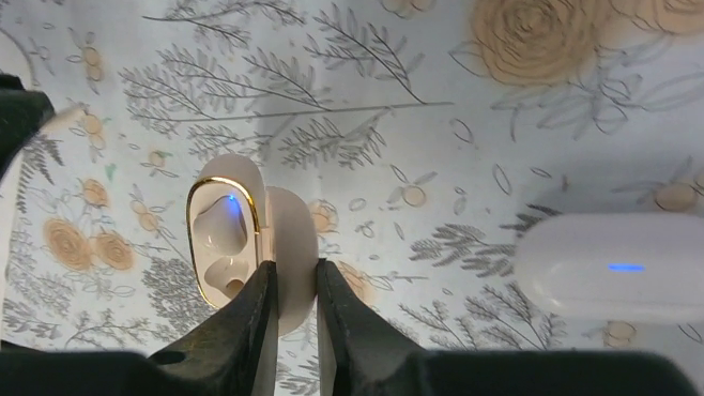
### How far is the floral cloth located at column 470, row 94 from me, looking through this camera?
16.8 cm, roughly.

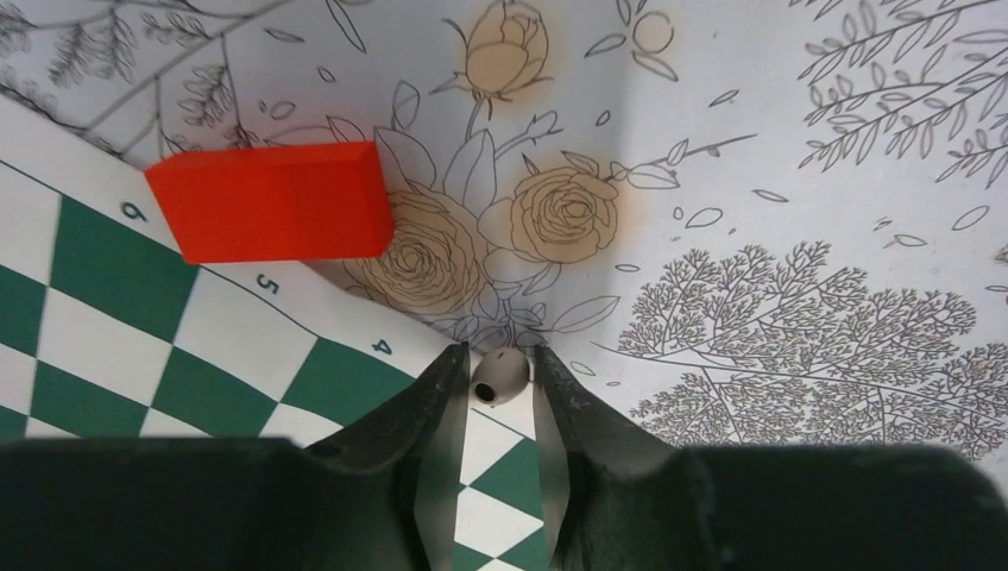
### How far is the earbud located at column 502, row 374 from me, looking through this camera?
14.2 cm, roughly.

